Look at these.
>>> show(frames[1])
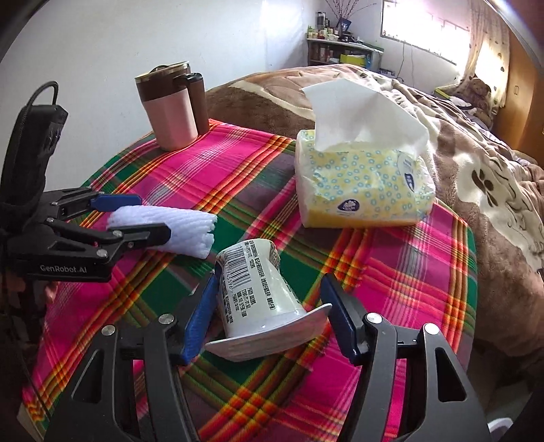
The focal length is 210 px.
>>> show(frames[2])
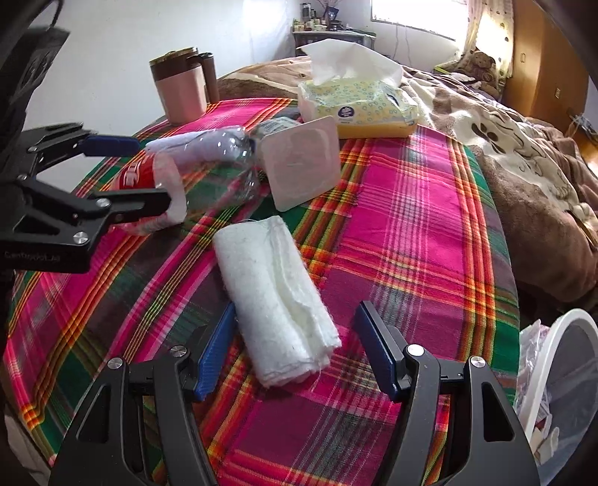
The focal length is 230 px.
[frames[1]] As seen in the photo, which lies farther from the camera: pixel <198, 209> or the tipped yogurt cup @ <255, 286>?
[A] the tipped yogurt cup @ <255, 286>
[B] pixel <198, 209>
B
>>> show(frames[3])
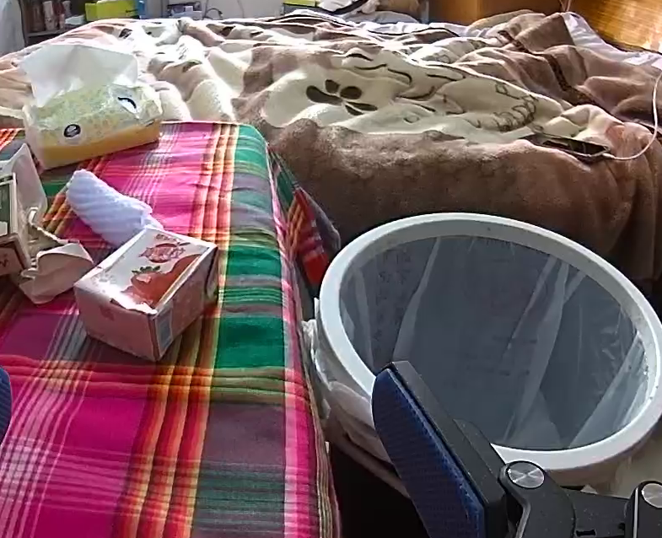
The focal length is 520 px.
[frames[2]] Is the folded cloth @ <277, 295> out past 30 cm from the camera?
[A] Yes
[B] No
B
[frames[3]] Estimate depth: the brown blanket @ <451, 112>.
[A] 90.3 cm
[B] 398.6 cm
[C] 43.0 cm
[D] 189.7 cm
A
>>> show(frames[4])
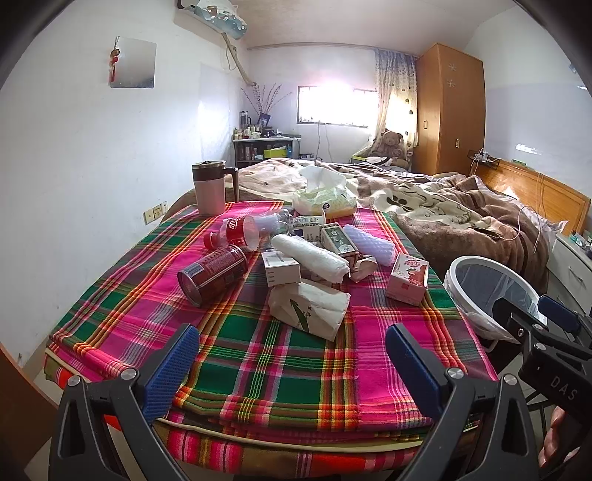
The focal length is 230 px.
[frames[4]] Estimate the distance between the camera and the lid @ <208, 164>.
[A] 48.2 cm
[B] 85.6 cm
A
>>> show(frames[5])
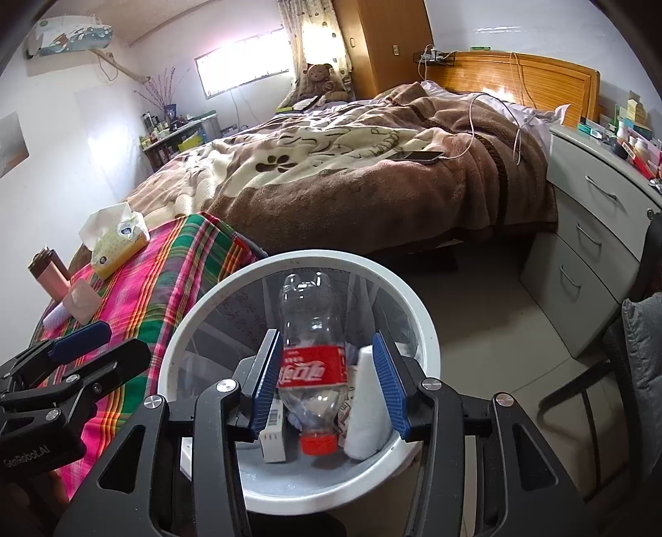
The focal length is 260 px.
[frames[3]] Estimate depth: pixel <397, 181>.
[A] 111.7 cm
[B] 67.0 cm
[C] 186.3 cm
B
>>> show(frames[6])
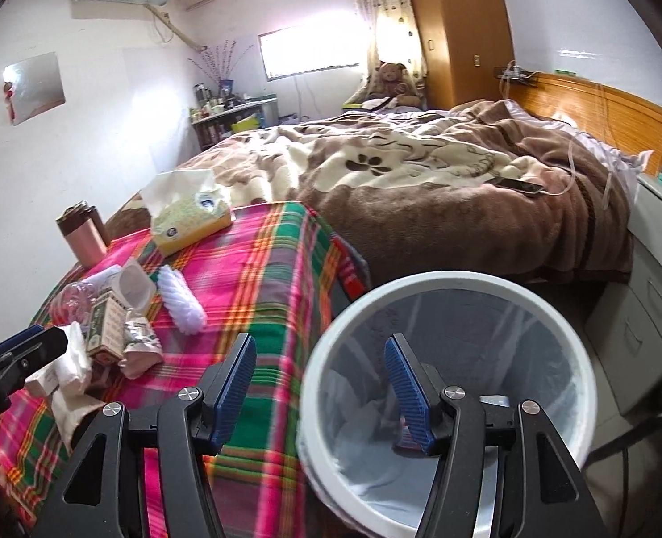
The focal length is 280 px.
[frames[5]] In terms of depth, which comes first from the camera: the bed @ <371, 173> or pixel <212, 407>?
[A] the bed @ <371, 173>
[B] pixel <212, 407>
B
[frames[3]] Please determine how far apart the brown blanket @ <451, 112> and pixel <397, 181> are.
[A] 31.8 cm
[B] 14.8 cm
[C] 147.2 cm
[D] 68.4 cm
A
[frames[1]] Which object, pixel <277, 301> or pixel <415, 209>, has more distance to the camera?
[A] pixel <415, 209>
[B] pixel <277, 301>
A
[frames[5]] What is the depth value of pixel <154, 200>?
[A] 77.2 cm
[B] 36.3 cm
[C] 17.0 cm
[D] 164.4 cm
A
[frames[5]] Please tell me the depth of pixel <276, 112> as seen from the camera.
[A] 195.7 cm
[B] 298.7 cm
A
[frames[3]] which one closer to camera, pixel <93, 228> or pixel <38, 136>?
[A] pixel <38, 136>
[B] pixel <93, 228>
B
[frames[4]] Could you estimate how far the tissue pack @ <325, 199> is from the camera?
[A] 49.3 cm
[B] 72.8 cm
A
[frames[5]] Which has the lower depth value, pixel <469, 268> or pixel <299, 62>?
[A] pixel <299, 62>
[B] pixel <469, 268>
B
